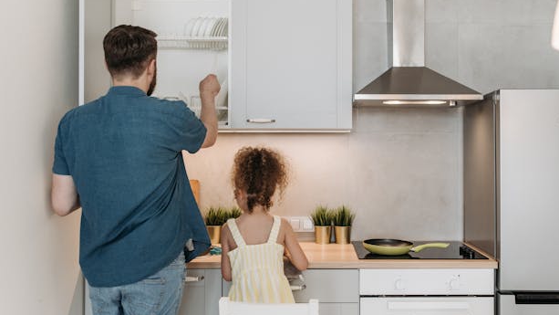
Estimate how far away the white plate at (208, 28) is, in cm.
300.6
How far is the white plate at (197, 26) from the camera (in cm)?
300.8
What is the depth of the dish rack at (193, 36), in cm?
301.6
